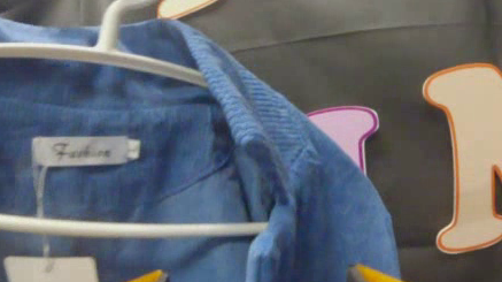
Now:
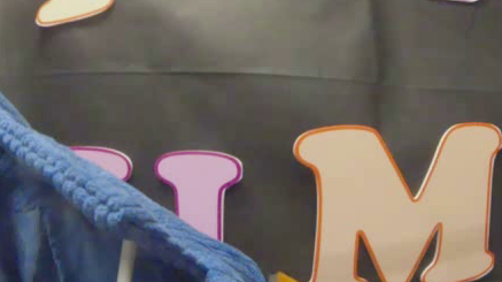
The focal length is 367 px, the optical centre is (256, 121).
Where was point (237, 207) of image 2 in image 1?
[376, 156]
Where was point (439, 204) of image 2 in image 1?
out of view
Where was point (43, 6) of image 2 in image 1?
[160, 3]
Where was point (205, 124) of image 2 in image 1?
[337, 83]
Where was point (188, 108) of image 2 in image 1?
[321, 70]
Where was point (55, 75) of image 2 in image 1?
hidden
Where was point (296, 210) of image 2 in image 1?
[432, 152]
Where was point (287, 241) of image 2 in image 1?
[427, 183]
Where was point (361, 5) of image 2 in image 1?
out of view
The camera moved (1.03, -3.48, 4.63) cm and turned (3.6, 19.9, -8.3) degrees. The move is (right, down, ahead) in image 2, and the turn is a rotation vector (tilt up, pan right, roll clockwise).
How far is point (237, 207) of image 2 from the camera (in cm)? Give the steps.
Same point in image 1: (376, 156)
Lens distortion: too large to triangulate
Depth ≈ 51.2 cm
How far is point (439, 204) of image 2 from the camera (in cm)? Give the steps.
Same point in image 1: out of view, so can't triangulate
Depth ≈ 50.6 cm
